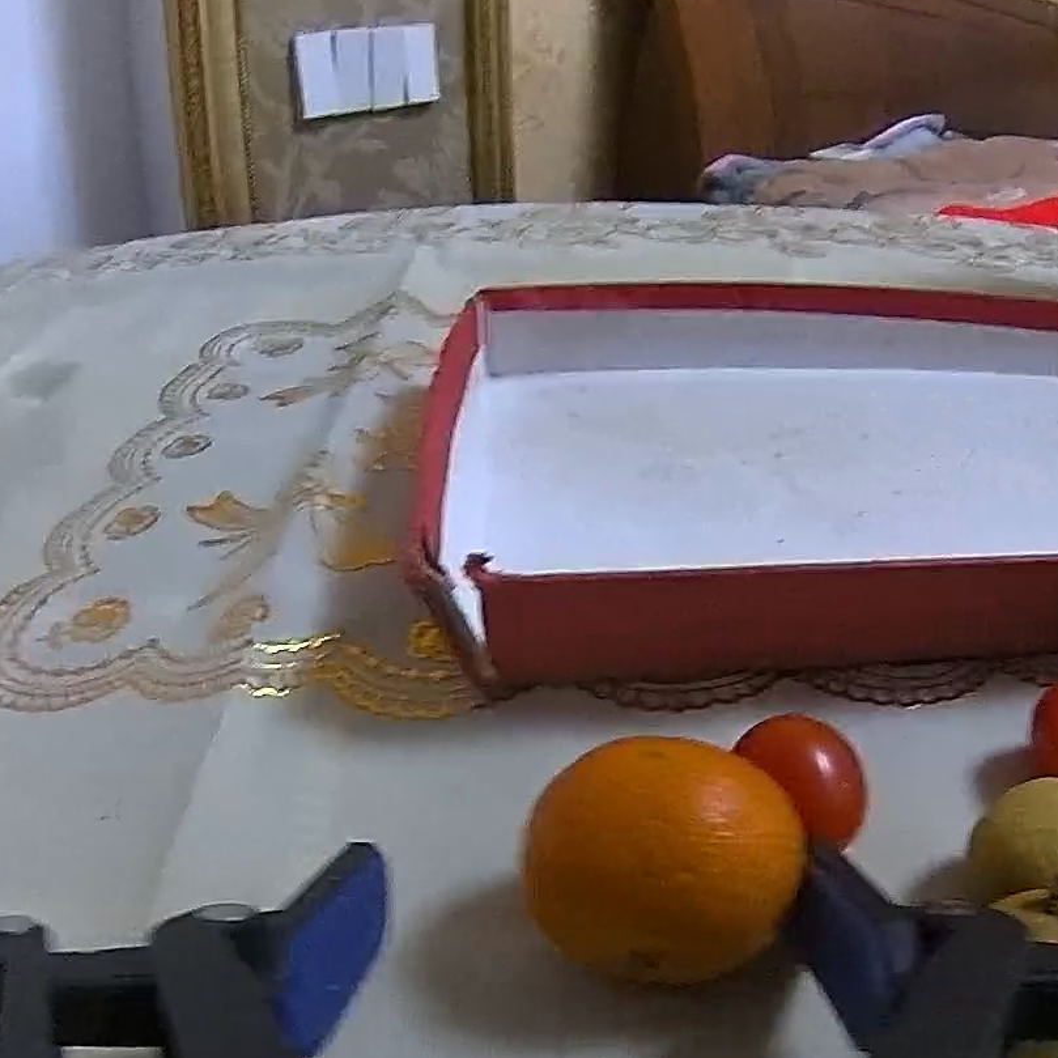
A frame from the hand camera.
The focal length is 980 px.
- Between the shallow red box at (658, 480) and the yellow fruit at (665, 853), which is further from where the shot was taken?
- the shallow red box
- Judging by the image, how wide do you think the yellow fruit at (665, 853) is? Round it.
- roughly 4 cm
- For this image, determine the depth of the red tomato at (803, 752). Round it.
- roughly 17 cm
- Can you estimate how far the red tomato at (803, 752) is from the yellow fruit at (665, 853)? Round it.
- roughly 5 cm
